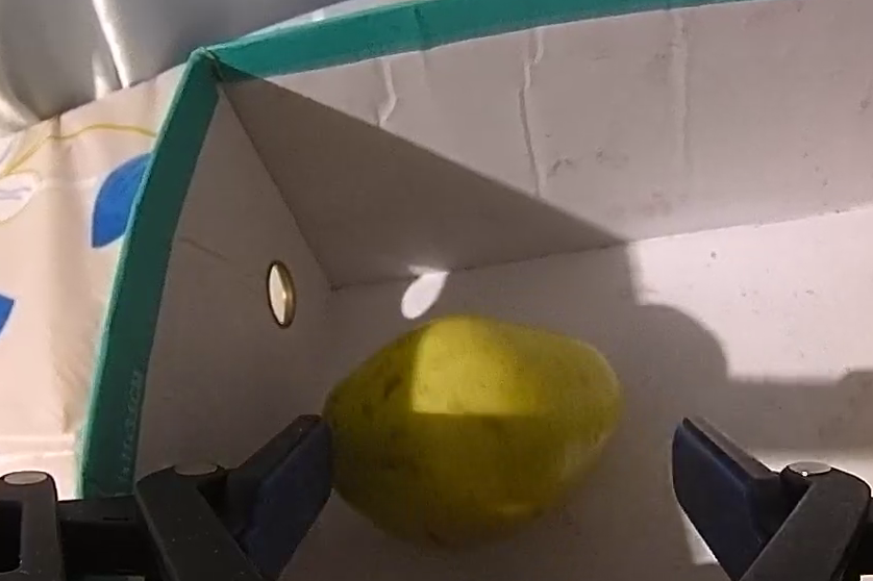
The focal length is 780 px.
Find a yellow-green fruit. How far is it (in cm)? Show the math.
Location: (465, 427)
Opposite edges: (423, 326), (521, 523)
Size in the image = √((521 − 423)² + (523 − 326)²) = 220 px
Real size ≈ 4.4 cm
Distance = focal length × real size ÷ size in the image = 780 × 4.4 ÷ 220 = 15.6 cm
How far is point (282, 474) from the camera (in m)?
0.114
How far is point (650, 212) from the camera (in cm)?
24.4
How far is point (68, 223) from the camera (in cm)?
30.2
